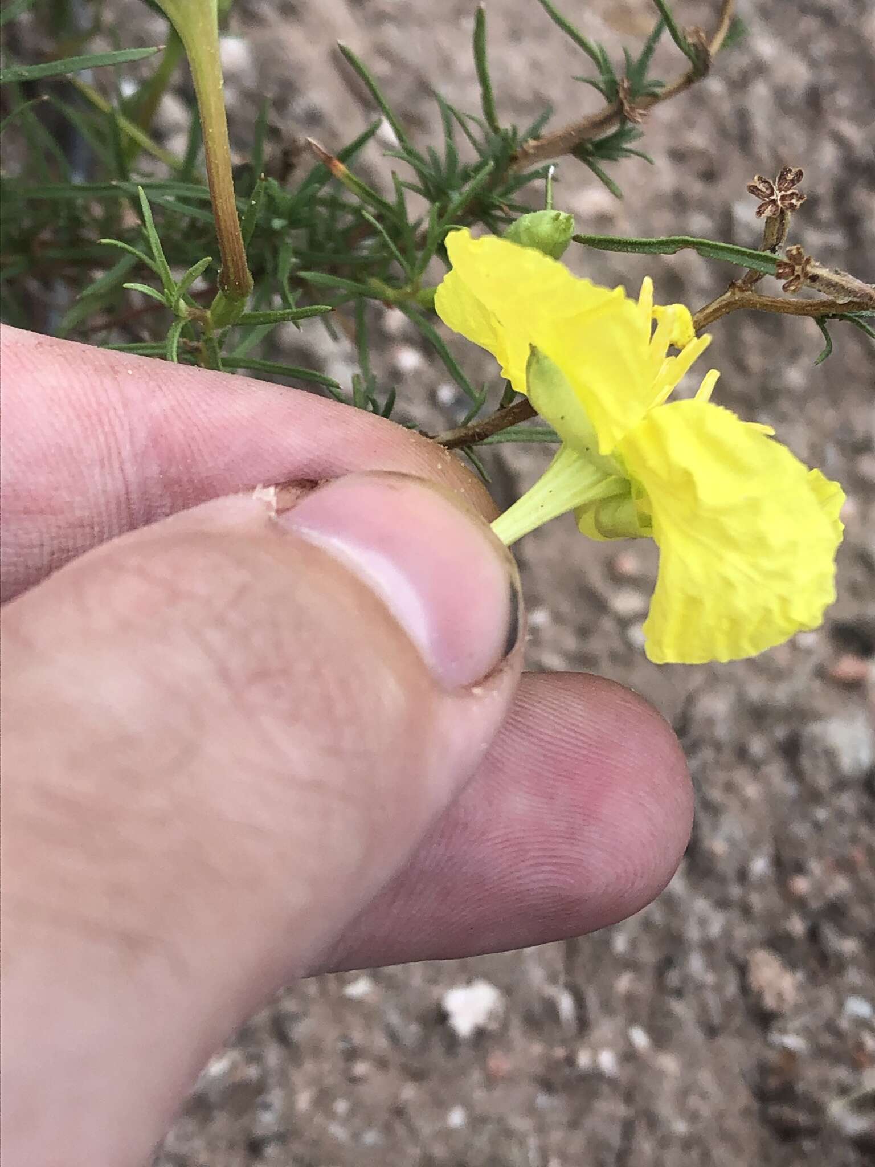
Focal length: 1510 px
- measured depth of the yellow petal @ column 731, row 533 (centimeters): 9.8
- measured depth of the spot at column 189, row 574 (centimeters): 10.1
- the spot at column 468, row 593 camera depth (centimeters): 10.5
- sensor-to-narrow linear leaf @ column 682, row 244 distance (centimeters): 10.6
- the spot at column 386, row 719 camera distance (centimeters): 10.1
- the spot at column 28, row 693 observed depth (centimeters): 9.5
